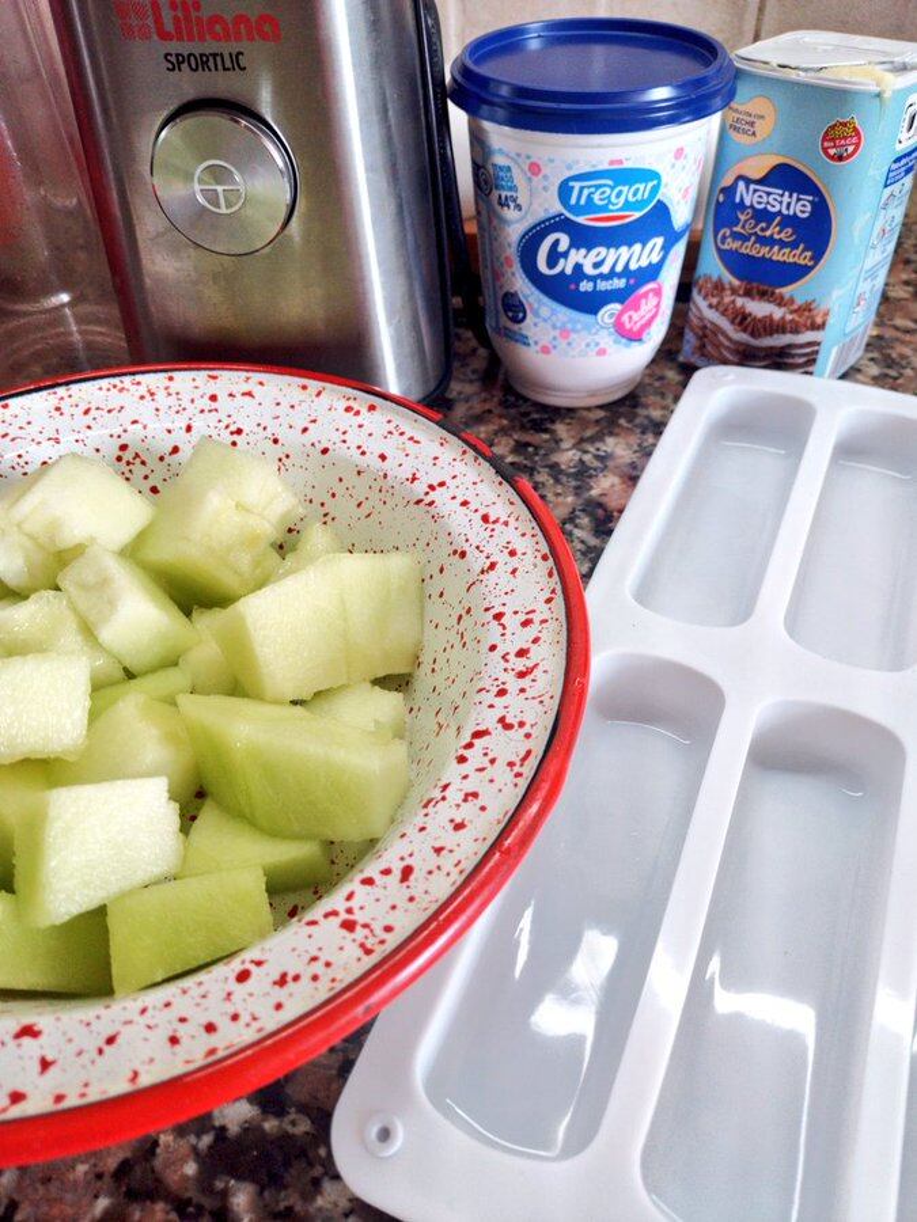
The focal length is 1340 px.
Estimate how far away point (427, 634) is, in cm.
34.2
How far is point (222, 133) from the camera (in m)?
0.36
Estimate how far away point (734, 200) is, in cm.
42.7
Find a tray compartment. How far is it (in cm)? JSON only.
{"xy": [578, 919], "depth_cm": 32.8}
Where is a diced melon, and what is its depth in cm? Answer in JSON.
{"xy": [295, 769], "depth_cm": 29.2}
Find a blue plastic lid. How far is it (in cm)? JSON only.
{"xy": [591, 75], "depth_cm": 39.0}
